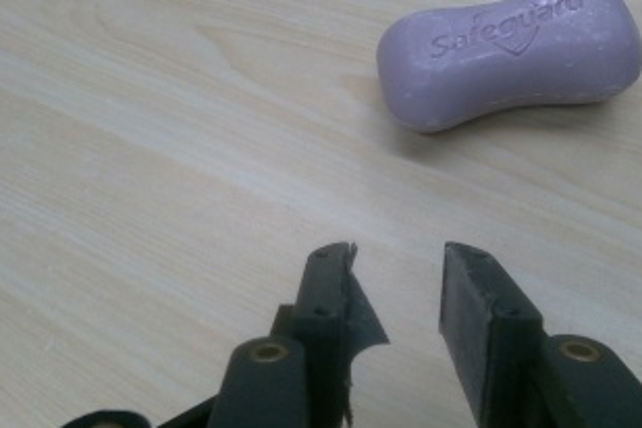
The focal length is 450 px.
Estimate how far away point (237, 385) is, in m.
0.064
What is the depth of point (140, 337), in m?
0.168
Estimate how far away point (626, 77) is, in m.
0.154
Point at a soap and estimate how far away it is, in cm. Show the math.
Pixel: (510, 61)
Edges: (381, 80), (639, 32)
Size in pixels = sqrt((639 - 381)^2 + (80 - 32)^2) = 262 px
Physical size ≈ 8.7 cm
Depth = focal length * physical size / size in pixels = 450 * 8.7 / 262 = 14.9 cm
